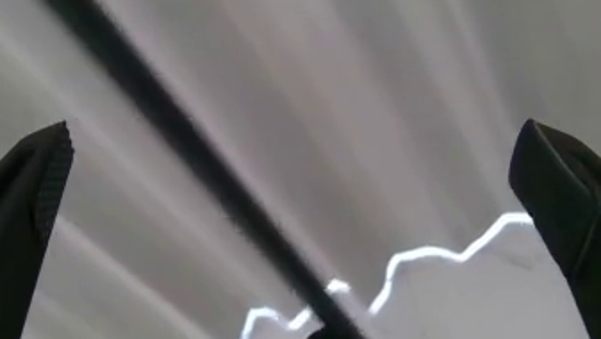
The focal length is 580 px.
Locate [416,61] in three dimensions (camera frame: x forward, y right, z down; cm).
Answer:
(100.8, 19.6, -18.5)

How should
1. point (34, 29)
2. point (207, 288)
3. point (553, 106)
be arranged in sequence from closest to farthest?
point (34, 29) → point (553, 106) → point (207, 288)

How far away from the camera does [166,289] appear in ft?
4.290

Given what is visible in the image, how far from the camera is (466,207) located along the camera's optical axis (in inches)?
50.22

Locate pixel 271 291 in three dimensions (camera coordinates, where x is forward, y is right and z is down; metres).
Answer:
(1.388, -0.070, 0.292)

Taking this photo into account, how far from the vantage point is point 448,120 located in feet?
3.641

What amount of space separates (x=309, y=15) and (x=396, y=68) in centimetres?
19.0

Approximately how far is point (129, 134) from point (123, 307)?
499 mm

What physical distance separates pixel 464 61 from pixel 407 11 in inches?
5.76

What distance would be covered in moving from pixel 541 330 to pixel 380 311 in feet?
1.118

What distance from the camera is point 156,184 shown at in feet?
3.666

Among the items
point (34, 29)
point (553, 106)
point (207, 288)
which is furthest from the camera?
point (207, 288)

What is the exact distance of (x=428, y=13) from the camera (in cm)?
94.4

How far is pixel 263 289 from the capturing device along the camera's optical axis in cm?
138.5

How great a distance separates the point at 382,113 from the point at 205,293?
615 millimetres

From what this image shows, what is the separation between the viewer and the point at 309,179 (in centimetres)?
115.7

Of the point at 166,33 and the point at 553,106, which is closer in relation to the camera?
the point at 166,33

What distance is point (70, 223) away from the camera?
111.8 cm

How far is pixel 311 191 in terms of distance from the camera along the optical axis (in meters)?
1.177

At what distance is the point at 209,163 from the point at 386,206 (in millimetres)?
939

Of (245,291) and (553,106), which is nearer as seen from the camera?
(553,106)

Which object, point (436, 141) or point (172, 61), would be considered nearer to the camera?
point (172, 61)

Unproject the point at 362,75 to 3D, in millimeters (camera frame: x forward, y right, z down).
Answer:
(1014, 106, -162)
